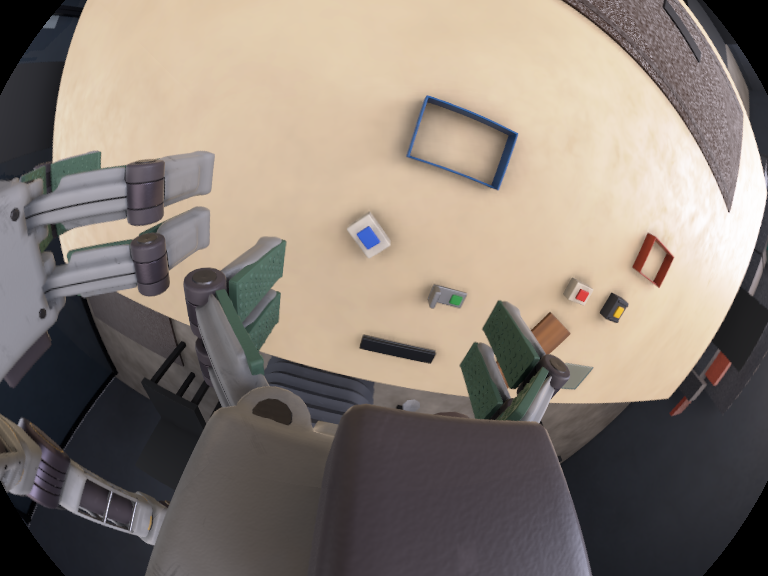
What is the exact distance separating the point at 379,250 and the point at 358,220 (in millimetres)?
47

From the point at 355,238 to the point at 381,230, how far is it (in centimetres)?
3.5

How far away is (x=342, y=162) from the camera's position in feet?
0.97

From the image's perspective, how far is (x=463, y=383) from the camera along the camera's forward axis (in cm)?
48.0

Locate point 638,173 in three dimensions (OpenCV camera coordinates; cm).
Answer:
(43.9, -19.8, 25.9)

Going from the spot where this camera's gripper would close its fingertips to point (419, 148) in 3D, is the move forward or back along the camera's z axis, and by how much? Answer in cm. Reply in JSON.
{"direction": "forward", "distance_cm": 14.9}

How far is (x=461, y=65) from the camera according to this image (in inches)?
8.91

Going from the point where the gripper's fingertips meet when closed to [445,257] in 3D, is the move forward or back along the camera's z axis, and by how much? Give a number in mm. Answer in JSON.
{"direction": "forward", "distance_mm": 218}

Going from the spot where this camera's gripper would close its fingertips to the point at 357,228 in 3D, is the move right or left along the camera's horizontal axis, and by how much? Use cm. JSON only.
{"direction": "left", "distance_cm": 3.3}

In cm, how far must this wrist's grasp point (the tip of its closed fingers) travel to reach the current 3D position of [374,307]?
26.2

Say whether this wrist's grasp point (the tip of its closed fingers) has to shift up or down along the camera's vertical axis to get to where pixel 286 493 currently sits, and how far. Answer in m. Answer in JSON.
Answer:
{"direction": "down", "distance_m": 0.020}

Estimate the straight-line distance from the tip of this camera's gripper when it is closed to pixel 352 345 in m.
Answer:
0.32

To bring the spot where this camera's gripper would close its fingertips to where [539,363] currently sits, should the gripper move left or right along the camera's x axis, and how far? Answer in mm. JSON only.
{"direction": "right", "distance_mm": 64}

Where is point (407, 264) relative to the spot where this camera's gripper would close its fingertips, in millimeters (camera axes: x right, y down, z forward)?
(33, -45, 225)

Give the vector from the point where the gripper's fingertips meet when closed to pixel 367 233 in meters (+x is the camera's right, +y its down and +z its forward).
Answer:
(-0.021, -0.080, 0.179)

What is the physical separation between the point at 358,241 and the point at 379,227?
0.105 ft

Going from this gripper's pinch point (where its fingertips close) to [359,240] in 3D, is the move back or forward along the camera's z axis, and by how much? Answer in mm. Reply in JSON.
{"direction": "forward", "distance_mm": 189}

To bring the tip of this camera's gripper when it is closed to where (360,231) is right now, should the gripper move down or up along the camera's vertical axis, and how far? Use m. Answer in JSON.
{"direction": "up", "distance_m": 0.083}

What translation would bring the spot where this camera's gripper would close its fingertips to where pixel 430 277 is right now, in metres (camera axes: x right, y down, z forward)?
(0.067, -0.028, 0.234)

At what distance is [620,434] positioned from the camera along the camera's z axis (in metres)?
1.86
